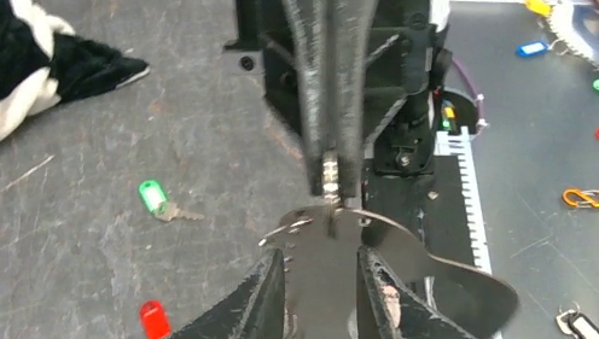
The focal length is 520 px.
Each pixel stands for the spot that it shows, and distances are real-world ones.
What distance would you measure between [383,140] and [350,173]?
1.638ft

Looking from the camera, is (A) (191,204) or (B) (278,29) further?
(A) (191,204)

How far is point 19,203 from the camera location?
0.60 meters

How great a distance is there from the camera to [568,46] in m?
0.74

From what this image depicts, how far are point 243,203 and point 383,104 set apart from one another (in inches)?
16.40

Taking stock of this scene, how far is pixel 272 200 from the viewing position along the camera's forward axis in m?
0.59

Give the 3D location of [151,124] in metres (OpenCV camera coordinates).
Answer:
(-0.185, -0.055, 0.667)

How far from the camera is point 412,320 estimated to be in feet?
0.30

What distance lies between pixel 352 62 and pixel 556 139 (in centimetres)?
58.0

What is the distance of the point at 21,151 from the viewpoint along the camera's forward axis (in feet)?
2.12

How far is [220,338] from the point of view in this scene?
0.09 m

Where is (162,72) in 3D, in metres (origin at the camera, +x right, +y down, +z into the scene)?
(-0.186, -0.131, 0.729)

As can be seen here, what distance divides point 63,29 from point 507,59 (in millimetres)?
615

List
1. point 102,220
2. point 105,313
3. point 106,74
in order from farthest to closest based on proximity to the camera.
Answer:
point 106,74 > point 102,220 > point 105,313

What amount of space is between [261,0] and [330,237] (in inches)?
3.50

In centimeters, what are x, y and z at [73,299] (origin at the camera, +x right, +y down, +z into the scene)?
(-22.3, 12.9, 51.9)

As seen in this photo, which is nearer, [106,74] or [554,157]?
[554,157]

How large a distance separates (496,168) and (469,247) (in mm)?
121

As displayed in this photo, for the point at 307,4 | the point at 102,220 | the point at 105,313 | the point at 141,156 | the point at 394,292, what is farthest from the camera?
the point at 141,156

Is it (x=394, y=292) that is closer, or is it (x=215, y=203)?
(x=394, y=292)

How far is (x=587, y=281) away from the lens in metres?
0.51

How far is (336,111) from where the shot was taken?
0.436 feet

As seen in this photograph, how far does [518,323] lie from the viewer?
48.4 cm
